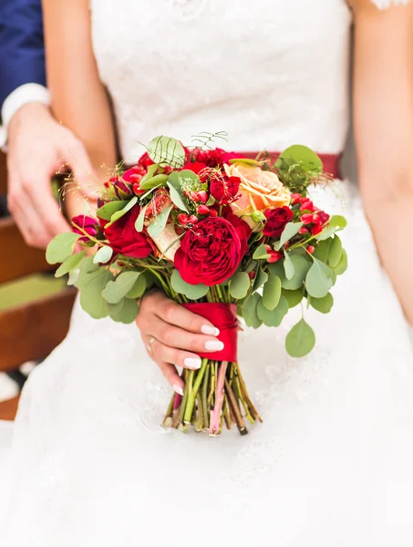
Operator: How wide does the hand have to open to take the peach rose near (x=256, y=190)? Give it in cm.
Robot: Something like 7.3 cm.
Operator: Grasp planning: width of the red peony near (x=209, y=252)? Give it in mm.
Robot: Roughly 79 mm.
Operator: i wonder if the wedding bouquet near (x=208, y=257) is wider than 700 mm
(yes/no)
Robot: no
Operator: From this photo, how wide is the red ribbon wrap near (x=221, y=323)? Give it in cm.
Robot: Looks like 6.2 cm.
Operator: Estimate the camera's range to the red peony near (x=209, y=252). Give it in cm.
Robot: About 99.1 cm.
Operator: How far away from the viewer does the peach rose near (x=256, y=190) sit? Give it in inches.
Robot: Estimated at 40.6 in.
